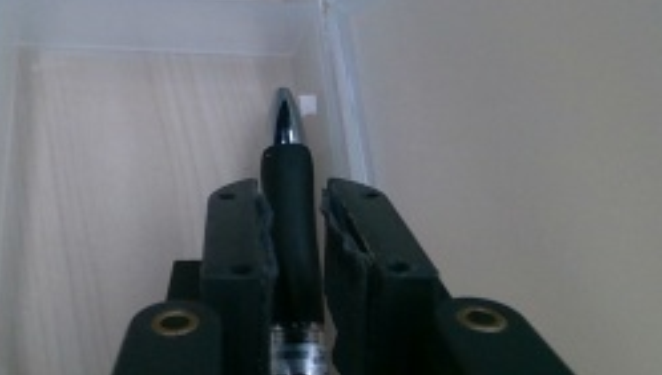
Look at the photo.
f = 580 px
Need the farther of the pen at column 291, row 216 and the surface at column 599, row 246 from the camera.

My answer is the surface at column 599, row 246.

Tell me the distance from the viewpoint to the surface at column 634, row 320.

I'd say 150 millimetres.

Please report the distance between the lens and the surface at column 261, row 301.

Its depth is about 73 millimetres.

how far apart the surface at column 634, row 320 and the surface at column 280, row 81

Estimated: 103 millimetres.

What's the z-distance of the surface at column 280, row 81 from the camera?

Maybe 144 millimetres.

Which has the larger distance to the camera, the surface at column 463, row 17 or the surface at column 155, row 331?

It would be the surface at column 463, row 17.

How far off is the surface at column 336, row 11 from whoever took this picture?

Roughly 157 millimetres from the viewpoint.

